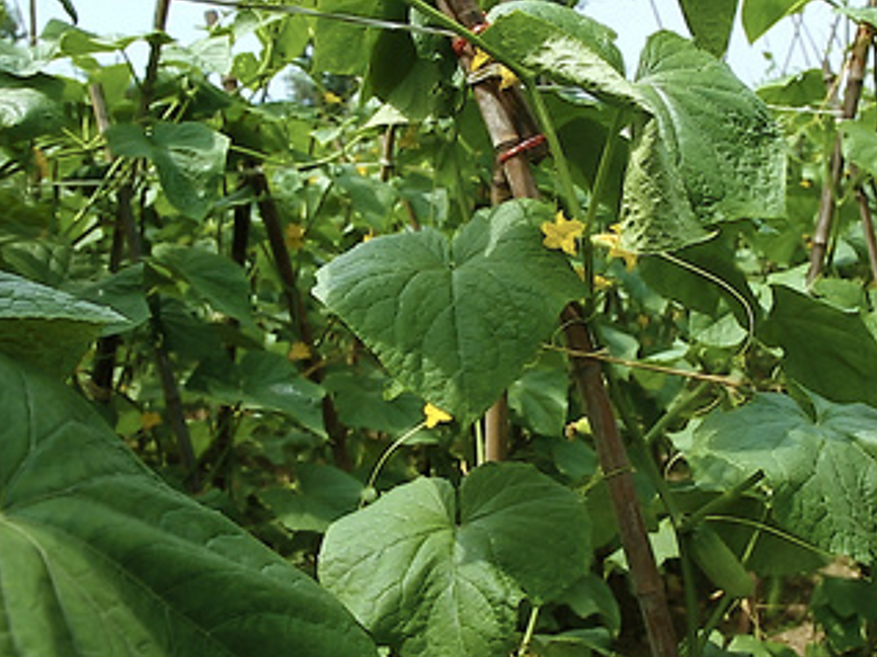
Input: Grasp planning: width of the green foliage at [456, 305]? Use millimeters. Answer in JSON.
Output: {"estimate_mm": 139}
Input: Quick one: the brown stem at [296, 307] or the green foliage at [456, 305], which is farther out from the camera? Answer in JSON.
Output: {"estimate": "brown stem"}
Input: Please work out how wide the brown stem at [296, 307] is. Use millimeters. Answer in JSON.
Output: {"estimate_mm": 19}
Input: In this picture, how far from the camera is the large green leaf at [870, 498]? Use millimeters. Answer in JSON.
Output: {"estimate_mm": 774}
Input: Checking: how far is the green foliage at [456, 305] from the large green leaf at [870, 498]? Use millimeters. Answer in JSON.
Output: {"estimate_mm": 299}
